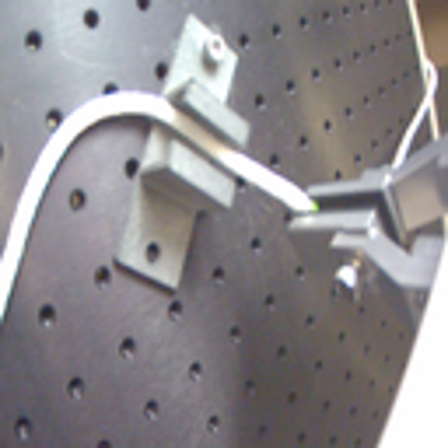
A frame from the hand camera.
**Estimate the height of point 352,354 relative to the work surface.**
0.0 centimeters.

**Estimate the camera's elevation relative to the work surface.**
14.0 centimeters.

